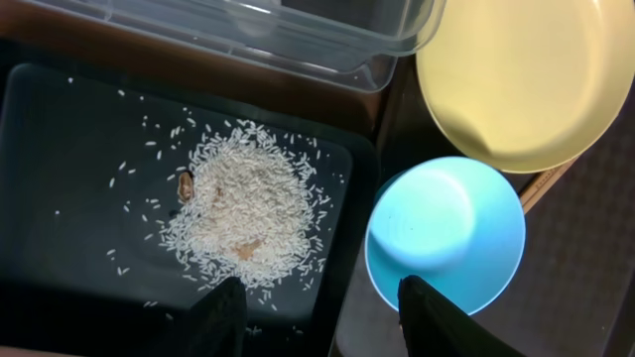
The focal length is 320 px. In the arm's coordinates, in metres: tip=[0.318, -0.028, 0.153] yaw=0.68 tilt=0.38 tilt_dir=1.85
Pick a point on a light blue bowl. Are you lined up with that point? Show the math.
Light blue bowl: at (446, 228)
Going straight down, the gripper lands at: (287, 201)
Offset right in the picture ≈ 0.134 m
Offset up in the picture ≈ -0.025 m
Picture right, in the arm's axes = (cos(yaw), sin(yaw)) = (cos(0.68), sin(0.68)) = (0.778, 0.629)
Picture up, in the arm's axes = (-sin(yaw), cos(yaw)) = (-0.629, 0.778)
Move = offset right · picture right + offset up · picture up = 0.134 · (0.778, 0.629) + (-0.025) · (-0.629, 0.778) = (0.120, 0.065) m
New position = tip + move = (0.318, -0.028) + (0.120, 0.065) = (0.438, 0.037) m
Distance to move = √(0.120² + 0.065²) = 0.136 m
Lined up (within 0.02 m)? 0.136 ≥ 0.02, so no
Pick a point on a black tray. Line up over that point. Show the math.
Black tray: at (71, 310)
Going straight down, the gripper lands at: (287, 201)
Offset right in the picture ≈ -0.163 m
Offset up in the picture ≈ -0.083 m
Picture right, in the arm's axes = (cos(yaw), sin(yaw)) = (cos(0.68), sin(0.68)) = (0.778, 0.629)
Picture up, in the arm's axes = (-sin(yaw), cos(yaw)) = (-0.629, 0.778)
Move = offset right · picture right + offset up · picture up = -0.163 · (0.778, 0.629) + (-0.083) · (-0.629, 0.778) = (-0.075, -0.167) m
New position = tip + move = (0.318, -0.028) + (-0.075, -0.167) = (0.243, -0.195) m
Distance to move = √((-0.075)² + (-0.167)²) = 0.183 m
Already lined up (within 0.02 m)? 0.183 ≥ 0.02, so no
